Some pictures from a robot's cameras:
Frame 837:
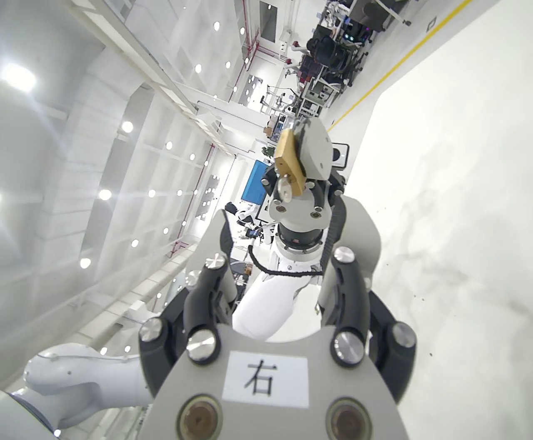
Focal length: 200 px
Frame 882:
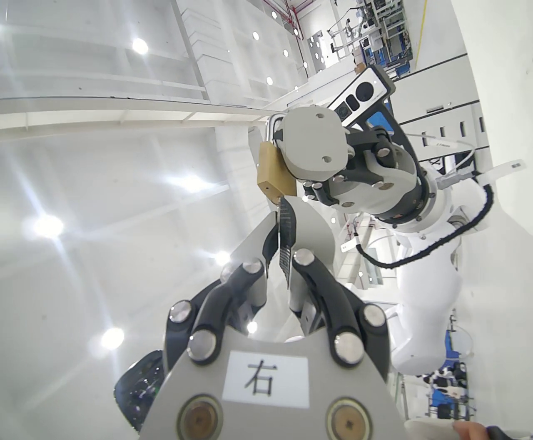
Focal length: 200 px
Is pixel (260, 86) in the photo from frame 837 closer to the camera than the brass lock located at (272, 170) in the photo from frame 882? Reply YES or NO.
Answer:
NO
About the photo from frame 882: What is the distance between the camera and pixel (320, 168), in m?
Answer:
about 0.14 meters
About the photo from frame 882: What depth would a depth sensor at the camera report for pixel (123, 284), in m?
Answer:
about 2.25 meters
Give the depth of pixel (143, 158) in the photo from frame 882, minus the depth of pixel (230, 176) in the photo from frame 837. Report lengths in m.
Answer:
-4.43 meters
